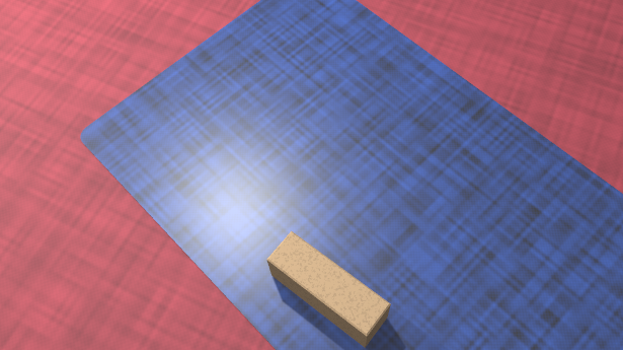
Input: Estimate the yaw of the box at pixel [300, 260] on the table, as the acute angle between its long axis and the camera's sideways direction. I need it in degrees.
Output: 39
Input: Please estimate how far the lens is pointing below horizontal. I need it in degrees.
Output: 62
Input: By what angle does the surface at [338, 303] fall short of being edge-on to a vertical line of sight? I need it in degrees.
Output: 89
